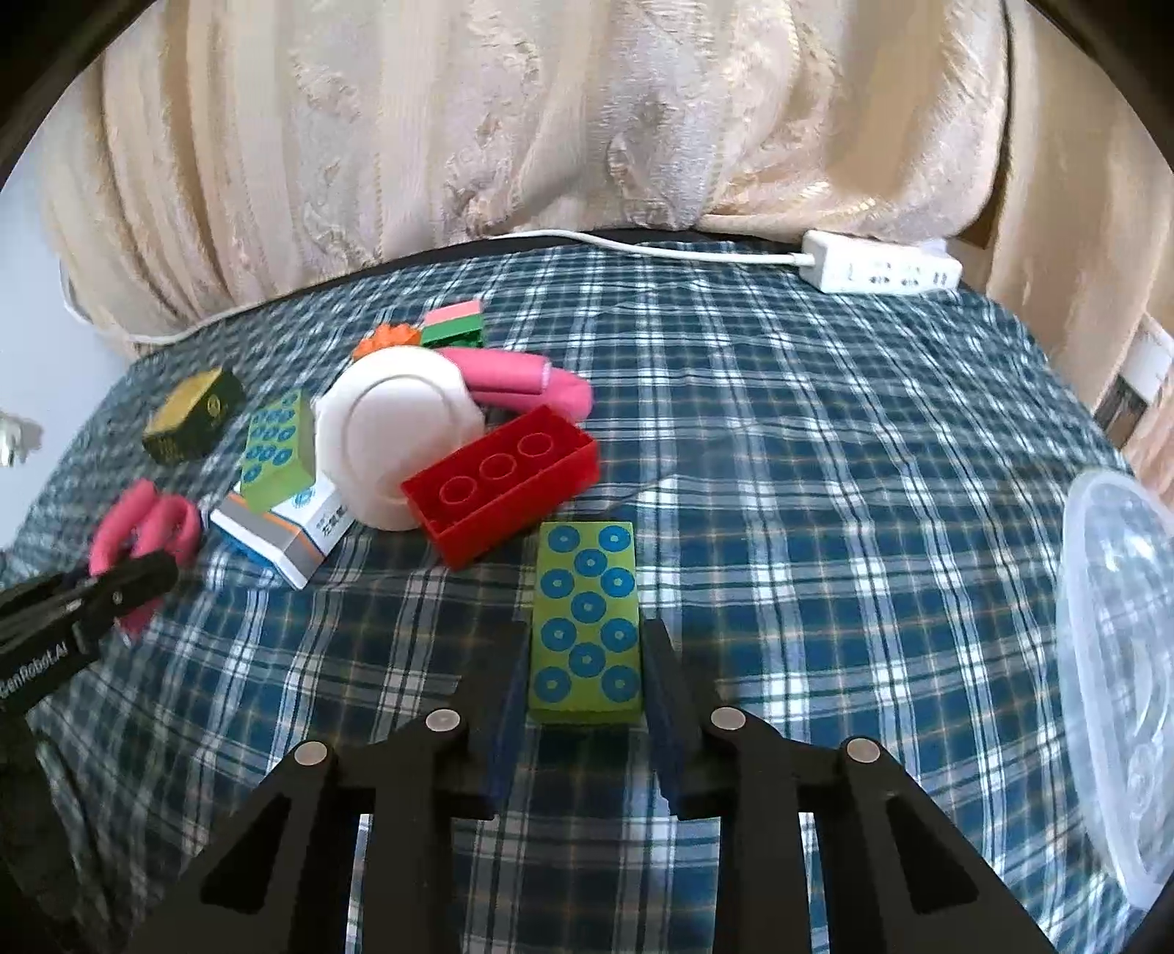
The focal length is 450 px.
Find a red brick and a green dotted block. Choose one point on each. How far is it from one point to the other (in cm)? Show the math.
Red brick: pixel (499, 483), depth: about 14.6 cm
Green dotted block: pixel (585, 624), depth: about 11.6 cm
Gap in the image plane: about 4.8 cm
Depth gap = 14.6 - 11.6 = 3.0 cm
Total distance = sqrt(gap in the image plane^2 + depth gap^2) = sqrt(4.8^2 + 3.0^2) = 5.7 cm
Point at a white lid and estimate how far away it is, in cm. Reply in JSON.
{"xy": [396, 439], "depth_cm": 14.7}
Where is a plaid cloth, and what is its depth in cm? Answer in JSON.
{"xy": [807, 456], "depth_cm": 17.5}
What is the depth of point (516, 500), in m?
0.14
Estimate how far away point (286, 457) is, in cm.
14.5
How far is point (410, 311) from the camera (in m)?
0.29
